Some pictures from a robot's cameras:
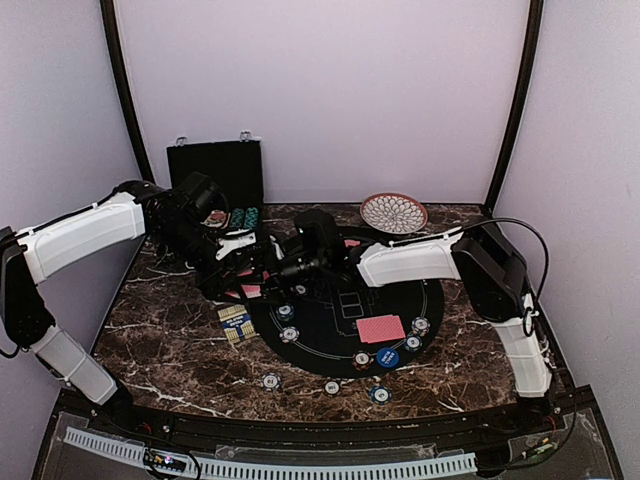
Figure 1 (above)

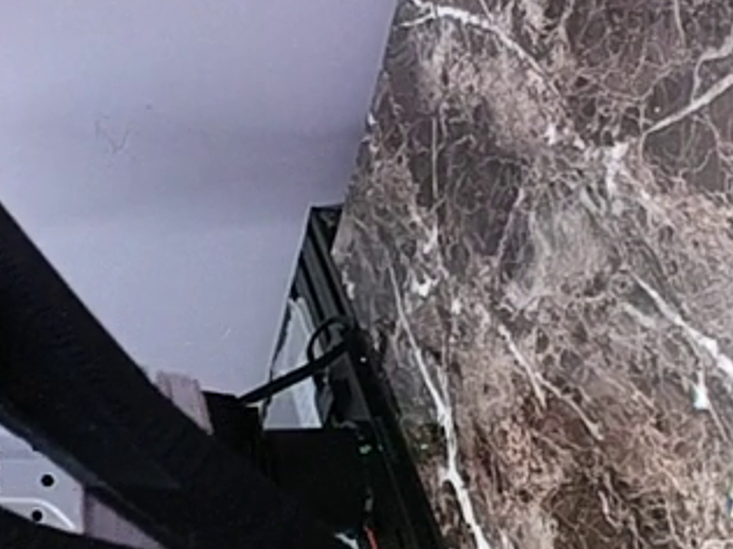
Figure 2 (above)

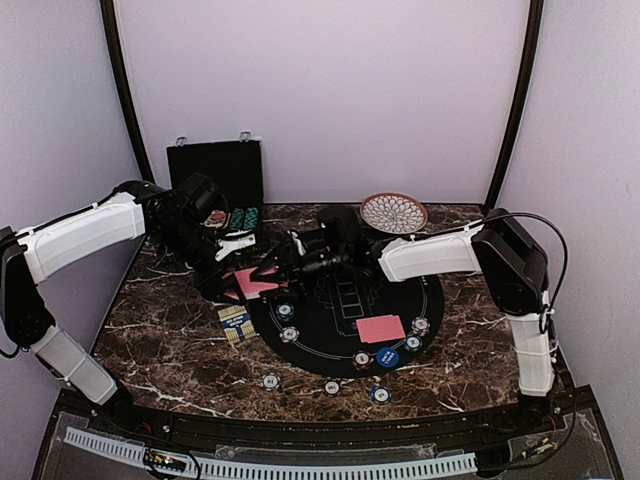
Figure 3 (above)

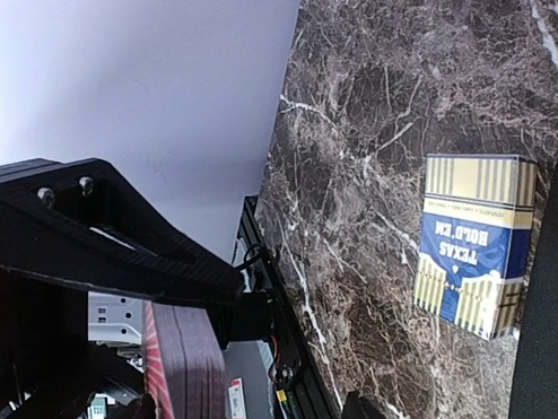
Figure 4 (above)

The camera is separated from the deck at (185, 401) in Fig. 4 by 7.8 cm.
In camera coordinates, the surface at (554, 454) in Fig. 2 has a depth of 29.6 cm.
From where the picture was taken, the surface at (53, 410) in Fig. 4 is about 11.6 cm away.
